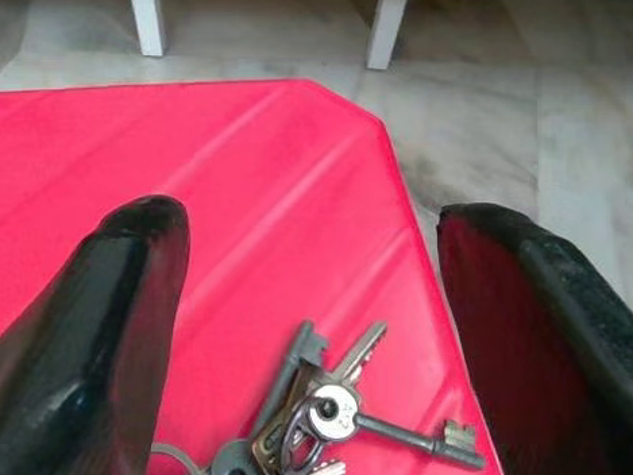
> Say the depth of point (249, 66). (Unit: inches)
36.1
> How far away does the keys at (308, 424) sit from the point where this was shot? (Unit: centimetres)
18.5
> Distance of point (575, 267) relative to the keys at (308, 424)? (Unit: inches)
5.2
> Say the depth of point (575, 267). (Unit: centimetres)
7.1
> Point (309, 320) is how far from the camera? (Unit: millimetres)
210
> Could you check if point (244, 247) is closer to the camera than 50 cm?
Yes.
